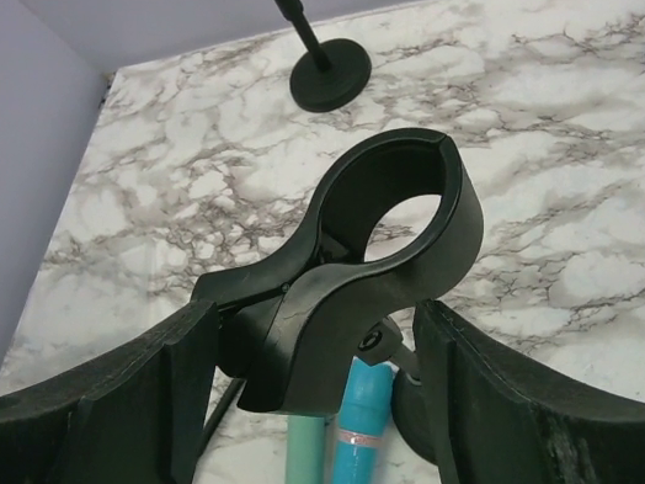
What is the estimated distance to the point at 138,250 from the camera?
640mm

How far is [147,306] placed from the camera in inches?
23.44

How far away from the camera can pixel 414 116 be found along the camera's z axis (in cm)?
55.4

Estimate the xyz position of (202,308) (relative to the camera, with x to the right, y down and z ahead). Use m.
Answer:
(-0.034, 0.019, 0.136)

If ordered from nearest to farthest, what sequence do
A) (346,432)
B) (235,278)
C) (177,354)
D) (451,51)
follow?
1. (177,354)
2. (235,278)
3. (346,432)
4. (451,51)

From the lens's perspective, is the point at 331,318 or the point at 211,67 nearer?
the point at 331,318

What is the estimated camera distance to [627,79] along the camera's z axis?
46.9cm

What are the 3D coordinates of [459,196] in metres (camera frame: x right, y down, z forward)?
(0.039, -0.013, 0.135)

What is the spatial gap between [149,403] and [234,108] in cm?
63.2

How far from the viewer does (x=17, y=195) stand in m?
0.729

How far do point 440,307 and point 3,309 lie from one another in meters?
0.754

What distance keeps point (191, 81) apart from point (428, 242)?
69.8cm

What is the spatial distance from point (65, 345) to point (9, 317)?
154 mm

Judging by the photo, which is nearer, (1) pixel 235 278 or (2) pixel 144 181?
(1) pixel 235 278

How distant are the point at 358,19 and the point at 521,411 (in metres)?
0.674

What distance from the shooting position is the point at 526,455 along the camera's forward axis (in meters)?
0.066

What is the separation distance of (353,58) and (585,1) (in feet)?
0.876

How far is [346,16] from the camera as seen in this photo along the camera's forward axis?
67.0 cm

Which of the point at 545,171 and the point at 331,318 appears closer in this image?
the point at 331,318

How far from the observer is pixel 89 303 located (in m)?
0.636

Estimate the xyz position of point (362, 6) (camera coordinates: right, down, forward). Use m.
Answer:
(0.055, -0.320, 0.659)

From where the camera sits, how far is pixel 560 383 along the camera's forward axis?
8.1 centimetres

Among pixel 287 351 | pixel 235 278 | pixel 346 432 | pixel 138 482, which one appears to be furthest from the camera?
pixel 346 432
